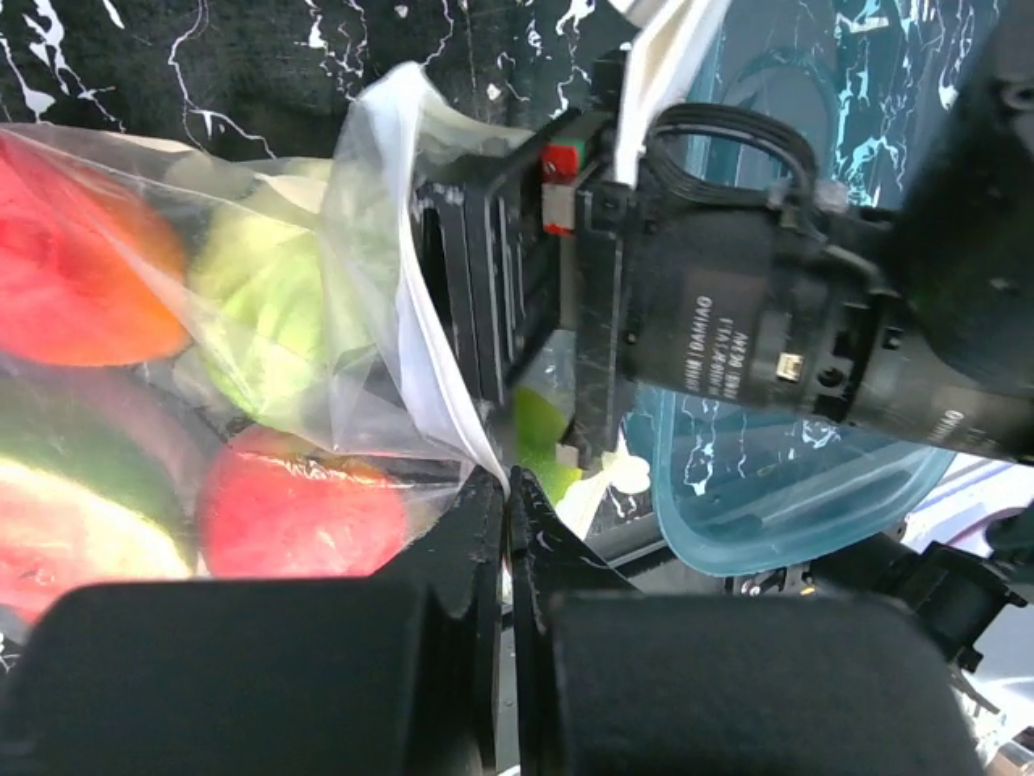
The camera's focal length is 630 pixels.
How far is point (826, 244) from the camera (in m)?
0.147
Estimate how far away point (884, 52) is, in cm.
36.9
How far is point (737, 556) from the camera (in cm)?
33.8
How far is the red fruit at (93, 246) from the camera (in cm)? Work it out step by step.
Physical size ≈ 6.7 cm
Edges: (93, 172), (93, 366)
Size in pixels = 366 − 172 = 194 px
Distance from the camera = focal length × physical size / size in pixels = 630 × 6.7 / 194 = 21.8 cm
